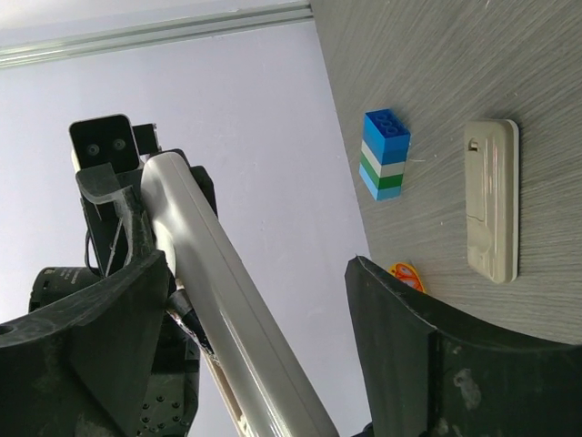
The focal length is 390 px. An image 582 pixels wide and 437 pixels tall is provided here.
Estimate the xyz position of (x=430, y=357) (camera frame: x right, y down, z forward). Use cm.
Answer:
(2.8, 2.8, 8.0)

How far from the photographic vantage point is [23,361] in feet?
0.19

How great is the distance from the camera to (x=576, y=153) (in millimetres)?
256

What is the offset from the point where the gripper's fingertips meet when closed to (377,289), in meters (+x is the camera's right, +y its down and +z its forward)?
(0.038, 0.003, -0.033)

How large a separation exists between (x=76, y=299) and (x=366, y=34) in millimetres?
532

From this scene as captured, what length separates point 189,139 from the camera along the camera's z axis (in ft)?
2.52

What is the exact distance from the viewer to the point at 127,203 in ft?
0.49

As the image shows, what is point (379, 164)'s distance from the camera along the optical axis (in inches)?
19.24

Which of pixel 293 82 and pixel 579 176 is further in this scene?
pixel 293 82

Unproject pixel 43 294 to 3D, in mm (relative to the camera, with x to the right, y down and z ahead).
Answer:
(-180, 55, 272)

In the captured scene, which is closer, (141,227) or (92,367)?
(92,367)

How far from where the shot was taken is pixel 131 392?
0.352 feet

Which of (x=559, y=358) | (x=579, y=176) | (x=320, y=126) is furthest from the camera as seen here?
(x=320, y=126)

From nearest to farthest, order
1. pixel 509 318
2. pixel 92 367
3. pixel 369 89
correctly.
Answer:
pixel 92 367 → pixel 509 318 → pixel 369 89

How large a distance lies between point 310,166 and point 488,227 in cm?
49.3

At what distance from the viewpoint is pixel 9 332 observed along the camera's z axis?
7.1 centimetres

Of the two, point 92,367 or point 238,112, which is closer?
point 92,367

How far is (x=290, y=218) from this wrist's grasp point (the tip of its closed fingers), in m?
0.62

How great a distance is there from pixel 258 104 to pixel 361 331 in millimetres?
720

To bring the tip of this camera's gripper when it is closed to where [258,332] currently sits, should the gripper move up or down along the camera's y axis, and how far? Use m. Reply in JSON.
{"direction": "down", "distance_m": 0.018}

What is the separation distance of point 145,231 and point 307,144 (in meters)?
0.66

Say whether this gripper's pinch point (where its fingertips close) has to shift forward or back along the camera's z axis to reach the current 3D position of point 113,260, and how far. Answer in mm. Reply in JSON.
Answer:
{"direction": "forward", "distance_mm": 47}

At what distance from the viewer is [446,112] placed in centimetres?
38.6

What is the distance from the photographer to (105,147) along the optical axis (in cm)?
27.1

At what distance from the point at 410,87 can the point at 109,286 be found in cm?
41.8

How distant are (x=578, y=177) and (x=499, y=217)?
64mm

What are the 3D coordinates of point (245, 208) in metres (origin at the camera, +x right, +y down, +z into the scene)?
(-0.089, -0.020, 0.764)
